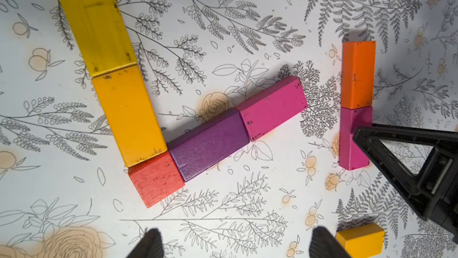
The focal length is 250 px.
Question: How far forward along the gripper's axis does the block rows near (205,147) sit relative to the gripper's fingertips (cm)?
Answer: 9.0 centimeters.

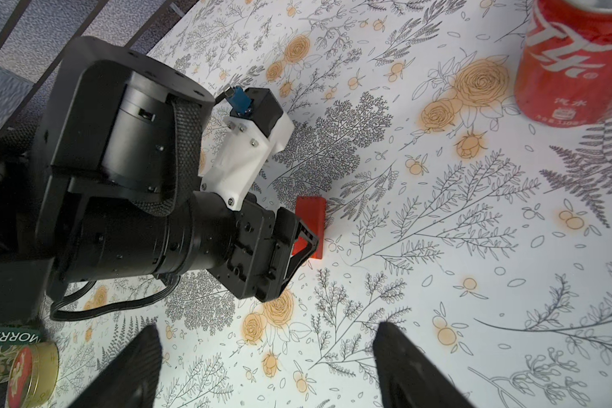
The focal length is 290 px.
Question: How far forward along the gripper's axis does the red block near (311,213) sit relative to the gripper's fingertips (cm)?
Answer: 19.0 centimeters.

